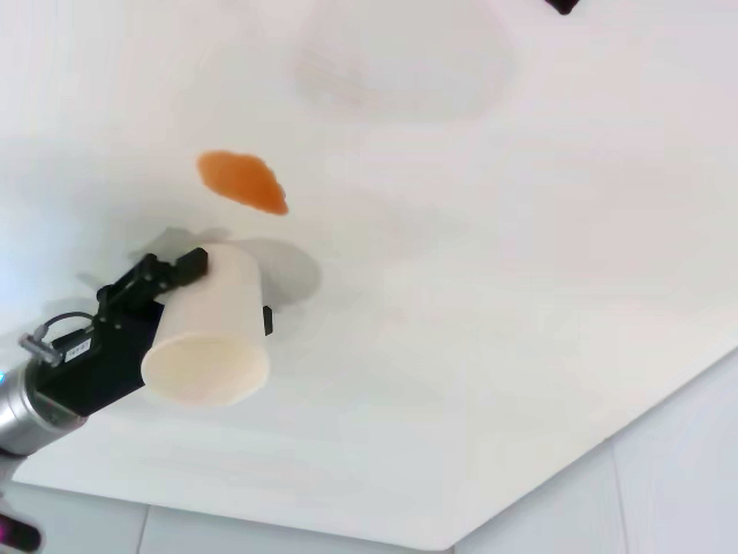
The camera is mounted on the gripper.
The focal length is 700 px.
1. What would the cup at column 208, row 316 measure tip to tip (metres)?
around 0.097 metres
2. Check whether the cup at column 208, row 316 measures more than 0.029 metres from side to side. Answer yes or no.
yes
